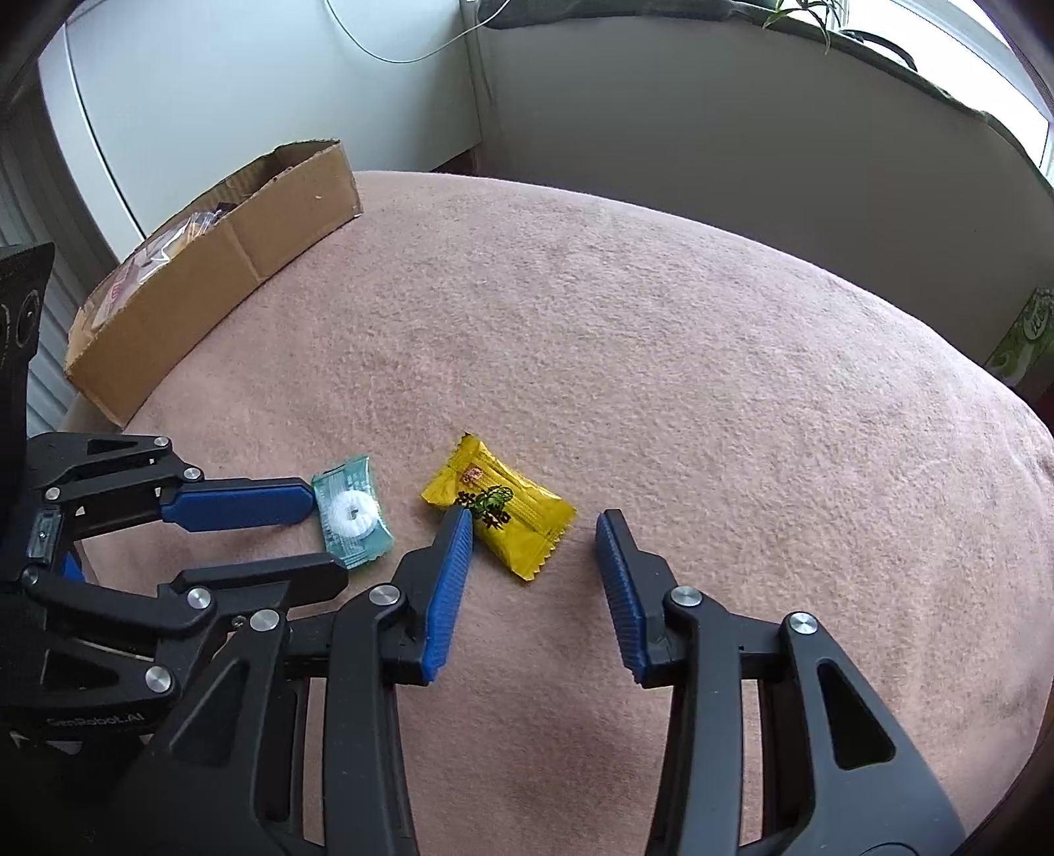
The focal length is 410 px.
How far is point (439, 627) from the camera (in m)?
0.075
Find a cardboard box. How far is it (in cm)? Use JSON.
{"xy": [294, 194], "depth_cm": 20.9}
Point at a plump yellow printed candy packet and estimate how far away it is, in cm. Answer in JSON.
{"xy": [521, 521], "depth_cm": 12.3}
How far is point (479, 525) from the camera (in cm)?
12.4
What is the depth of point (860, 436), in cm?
13.1
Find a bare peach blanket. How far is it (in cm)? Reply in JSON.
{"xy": [781, 435], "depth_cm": 13.6}
